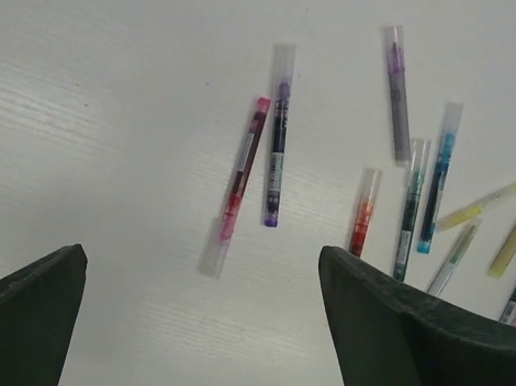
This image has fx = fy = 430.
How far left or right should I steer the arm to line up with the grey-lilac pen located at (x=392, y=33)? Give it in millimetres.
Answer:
Right 155 millimetres
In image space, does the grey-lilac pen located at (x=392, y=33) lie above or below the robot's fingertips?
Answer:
Above
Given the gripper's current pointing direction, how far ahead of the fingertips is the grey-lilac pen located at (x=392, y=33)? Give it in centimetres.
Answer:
26.1 centimetres
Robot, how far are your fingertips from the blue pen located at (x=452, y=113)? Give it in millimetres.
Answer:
345 millimetres
